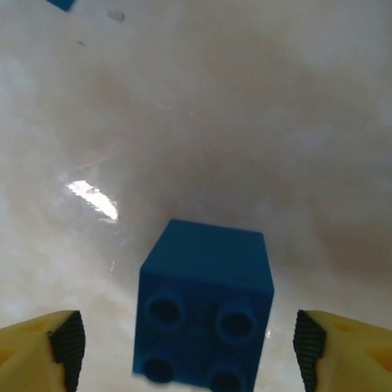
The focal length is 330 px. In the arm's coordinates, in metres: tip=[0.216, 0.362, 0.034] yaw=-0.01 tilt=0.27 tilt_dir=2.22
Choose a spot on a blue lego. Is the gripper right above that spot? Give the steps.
Blue lego: at (206, 307)
Spot straight below the gripper: (190, 327)
Offset right in the picture ≈ 0.006 m
Offset up in the picture ≈ 0.016 m
Picture right, in the arm's axes = (cos(yaw), sin(yaw)) = (cos(-0.01), sin(-0.01)) = (1.000, -0.010)
Picture up, in the arm's axes = (-sin(yaw), cos(yaw)) = (0.010, 1.000)
Move = offset right × picture right + offset up × picture up = 0.006 × (1.000, -0.010) + 0.016 × (0.010, 1.000) = (0.006, 0.016) m
Target = tip + move = (0.216, 0.362) + (0.006, 0.016) = (0.222, 0.378) m
Length of the move = √(0.006² + 0.016²) = 0.017 m
Lined up (within 0.02 m)? 0.017 < 0.02, so yes
